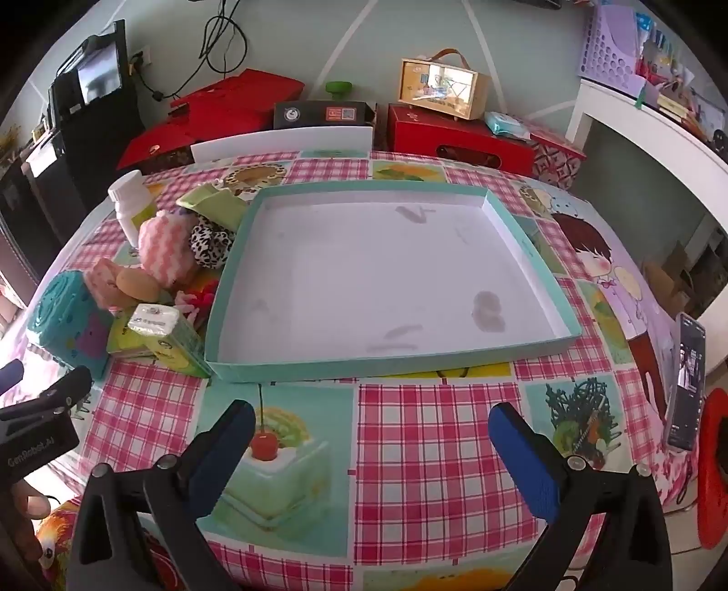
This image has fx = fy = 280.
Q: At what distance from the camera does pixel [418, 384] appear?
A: 193 millimeters
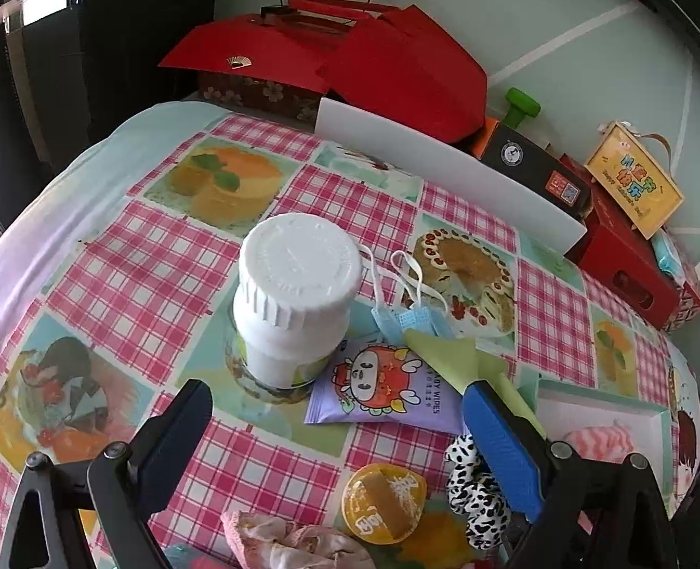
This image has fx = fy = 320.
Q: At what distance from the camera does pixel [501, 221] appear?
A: 346 millimeters
